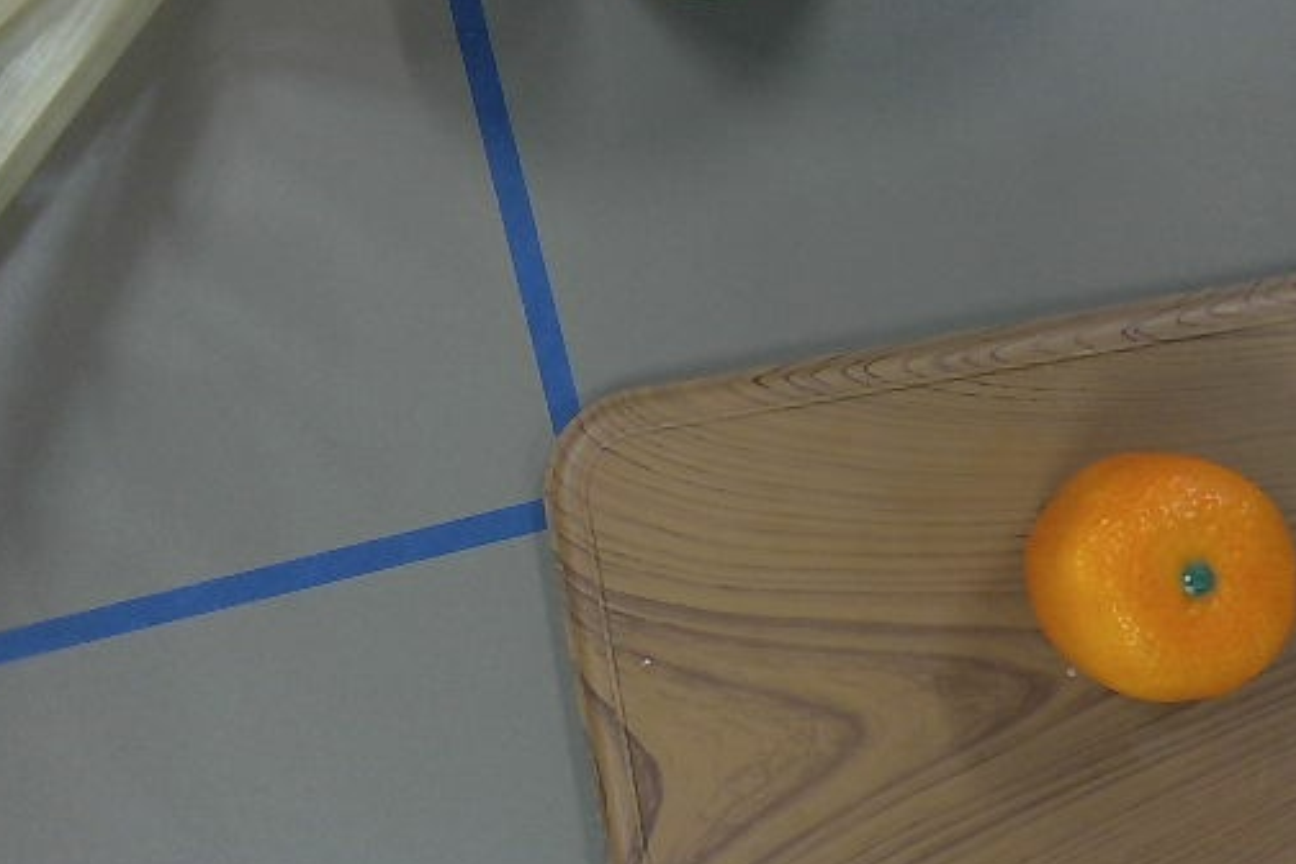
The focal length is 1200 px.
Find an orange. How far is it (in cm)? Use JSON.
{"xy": [1161, 556], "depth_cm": 32.1}
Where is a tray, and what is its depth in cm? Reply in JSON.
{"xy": [888, 826], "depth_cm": 36.2}
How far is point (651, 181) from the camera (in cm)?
38.6
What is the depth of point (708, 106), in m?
0.386
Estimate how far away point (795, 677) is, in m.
0.364
